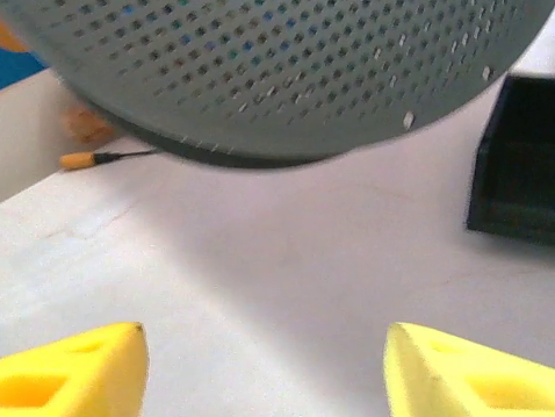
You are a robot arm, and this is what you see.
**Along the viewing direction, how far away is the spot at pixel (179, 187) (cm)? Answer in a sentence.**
Relative to the camera, the spot at pixel (179, 187) sits at a depth of 57.8 centimeters.

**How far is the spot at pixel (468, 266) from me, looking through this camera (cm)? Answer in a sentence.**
The spot at pixel (468, 266) sits 39.4 centimeters from the camera.

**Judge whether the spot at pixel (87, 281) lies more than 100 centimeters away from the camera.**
No.

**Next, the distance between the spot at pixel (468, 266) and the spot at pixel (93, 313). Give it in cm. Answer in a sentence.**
From the spot at pixel (468, 266) to the spot at pixel (93, 313) it is 34.9 centimeters.

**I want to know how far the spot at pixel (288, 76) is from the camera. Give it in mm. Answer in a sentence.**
Along the camera's viewing axis, the spot at pixel (288, 76) is 120 millimeters out.

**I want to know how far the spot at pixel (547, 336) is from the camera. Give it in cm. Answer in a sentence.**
From the viewpoint of this photo, the spot at pixel (547, 336) is 33.4 centimeters away.

